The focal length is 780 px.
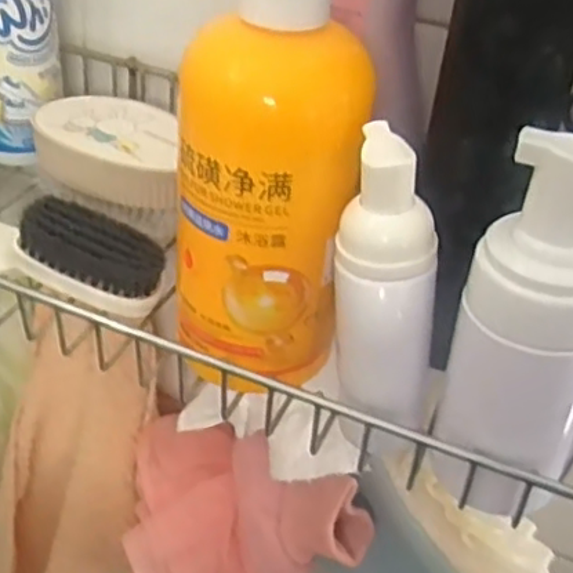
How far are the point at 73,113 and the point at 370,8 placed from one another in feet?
0.570

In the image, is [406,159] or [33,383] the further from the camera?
[33,383]

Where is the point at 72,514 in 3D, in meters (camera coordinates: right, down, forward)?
(-0.144, 0.153, 0.520)

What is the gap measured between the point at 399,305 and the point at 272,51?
9.4 centimetres

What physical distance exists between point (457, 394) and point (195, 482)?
251 mm

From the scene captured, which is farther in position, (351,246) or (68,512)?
(68,512)

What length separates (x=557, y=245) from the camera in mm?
228

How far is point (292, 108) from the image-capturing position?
25.4 cm

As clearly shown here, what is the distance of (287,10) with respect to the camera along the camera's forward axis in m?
0.245

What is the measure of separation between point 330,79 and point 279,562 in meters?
0.294

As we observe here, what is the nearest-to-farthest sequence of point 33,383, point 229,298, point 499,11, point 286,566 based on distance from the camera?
1. point 499,11
2. point 229,298
3. point 286,566
4. point 33,383

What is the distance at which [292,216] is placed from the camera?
10.36 inches

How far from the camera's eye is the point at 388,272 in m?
0.256

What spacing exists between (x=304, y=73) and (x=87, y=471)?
34.6 cm

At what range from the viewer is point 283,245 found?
0.268 metres

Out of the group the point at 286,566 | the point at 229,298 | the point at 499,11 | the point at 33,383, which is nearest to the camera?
the point at 499,11

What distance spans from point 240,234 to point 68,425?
0.289 metres

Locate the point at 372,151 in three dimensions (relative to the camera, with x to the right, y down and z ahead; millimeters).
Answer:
(27, -43, 243)

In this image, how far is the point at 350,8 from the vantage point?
30.4 centimetres

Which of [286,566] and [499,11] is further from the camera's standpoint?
[286,566]

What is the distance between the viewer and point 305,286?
0.285m

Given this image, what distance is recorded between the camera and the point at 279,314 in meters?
0.290

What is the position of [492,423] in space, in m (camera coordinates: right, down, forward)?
(0.068, 0.045, 0.258)
